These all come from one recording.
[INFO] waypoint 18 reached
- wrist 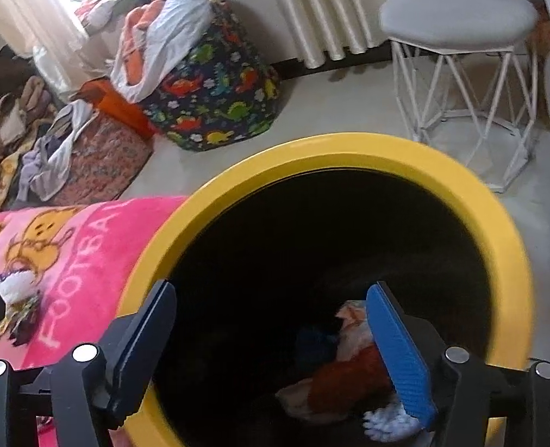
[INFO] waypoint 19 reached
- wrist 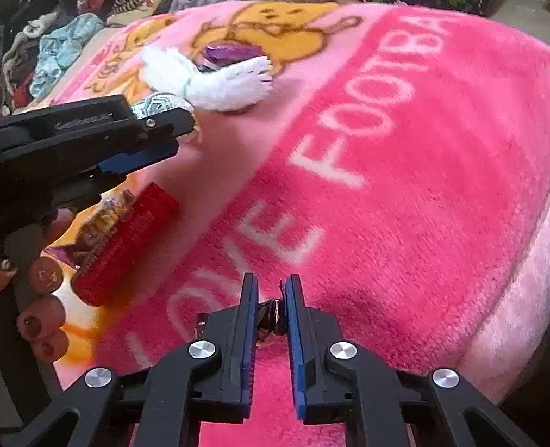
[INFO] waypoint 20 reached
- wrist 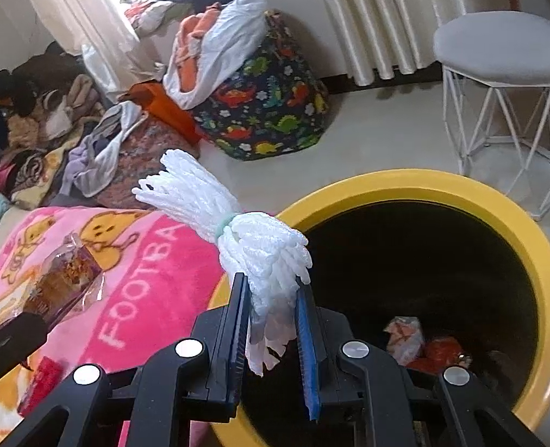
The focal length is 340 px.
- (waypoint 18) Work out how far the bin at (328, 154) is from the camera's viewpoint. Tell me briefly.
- The depth is 25.4 cm.
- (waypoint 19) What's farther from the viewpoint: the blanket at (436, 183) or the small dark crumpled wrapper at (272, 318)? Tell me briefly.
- The blanket is the more distant one.
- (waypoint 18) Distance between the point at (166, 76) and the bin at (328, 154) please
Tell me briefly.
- I'd say 94.2 cm.
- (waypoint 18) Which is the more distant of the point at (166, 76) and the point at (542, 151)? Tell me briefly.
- My answer is the point at (166, 76).
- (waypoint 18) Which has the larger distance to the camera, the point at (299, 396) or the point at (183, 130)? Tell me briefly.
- The point at (183, 130), I'd say.
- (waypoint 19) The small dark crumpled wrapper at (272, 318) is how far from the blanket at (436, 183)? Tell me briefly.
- Estimated: 10.3 cm.
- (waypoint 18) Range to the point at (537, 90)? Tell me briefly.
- About 50.8 cm from the camera.
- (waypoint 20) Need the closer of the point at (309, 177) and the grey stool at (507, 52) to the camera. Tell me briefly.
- The grey stool at (507, 52) sits closer.
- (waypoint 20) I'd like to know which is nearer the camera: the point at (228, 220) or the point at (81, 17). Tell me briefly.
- The point at (228, 220), I think.
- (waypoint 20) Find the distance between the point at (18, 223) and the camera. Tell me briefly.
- Somewhere near 82.7 cm.
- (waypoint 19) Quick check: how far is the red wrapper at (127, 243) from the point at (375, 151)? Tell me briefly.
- About 16.1 cm apart.
